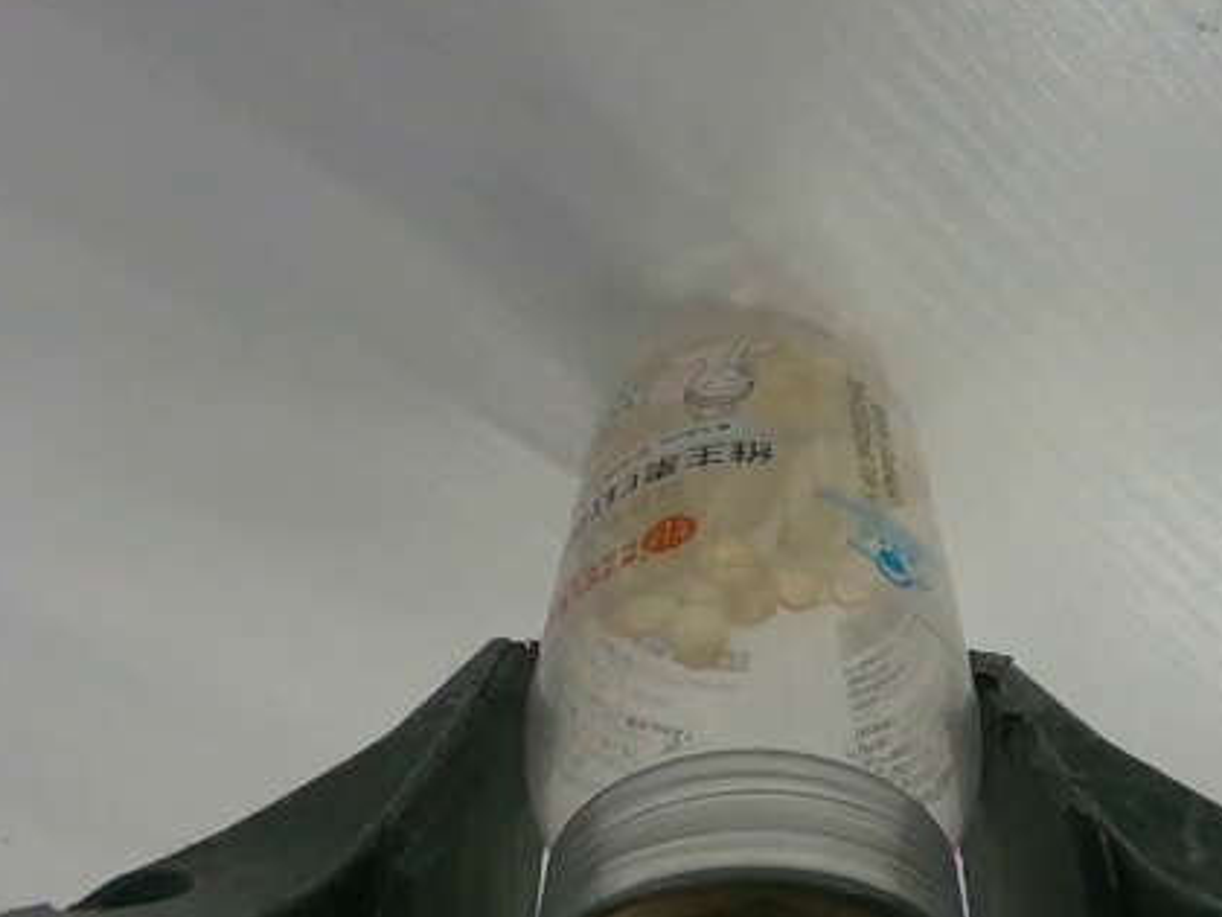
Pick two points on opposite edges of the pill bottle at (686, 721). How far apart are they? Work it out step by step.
Physical span ~ 4.7 cm
Edge pixels: (530, 721), (976, 721)
Span in pixels = 976 - 530 = 446 px
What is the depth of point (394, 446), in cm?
18.2
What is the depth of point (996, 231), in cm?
15.8
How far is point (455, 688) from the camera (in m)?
0.12
